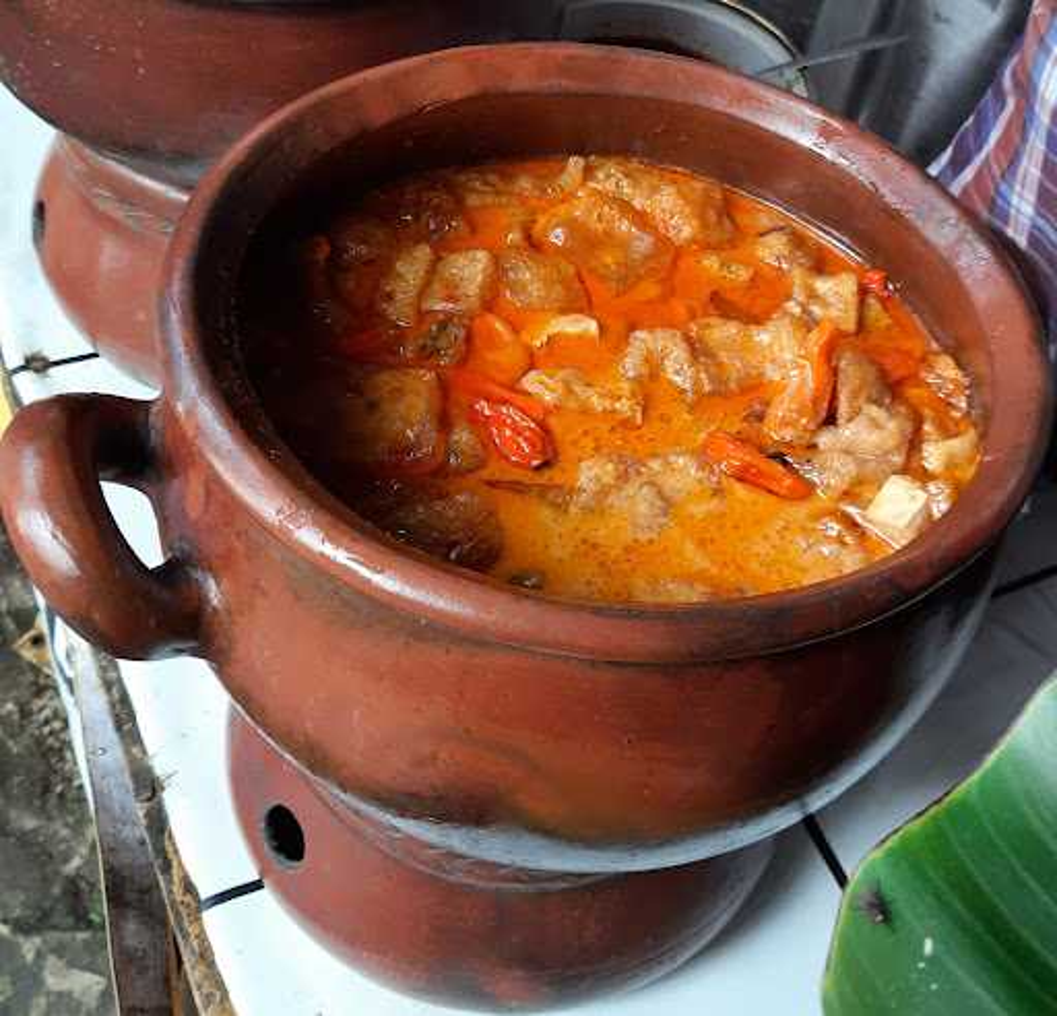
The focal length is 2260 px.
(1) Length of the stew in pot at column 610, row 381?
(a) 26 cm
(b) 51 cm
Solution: a
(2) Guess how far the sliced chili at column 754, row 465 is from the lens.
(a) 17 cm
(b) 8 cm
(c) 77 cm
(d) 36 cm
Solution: c
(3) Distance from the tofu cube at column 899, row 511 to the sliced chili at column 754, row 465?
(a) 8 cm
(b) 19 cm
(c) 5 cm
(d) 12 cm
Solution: c
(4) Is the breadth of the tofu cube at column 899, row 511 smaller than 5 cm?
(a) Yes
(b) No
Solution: a
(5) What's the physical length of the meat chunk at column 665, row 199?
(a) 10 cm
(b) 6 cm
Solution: b
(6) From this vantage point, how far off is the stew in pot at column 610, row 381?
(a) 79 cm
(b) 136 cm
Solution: a
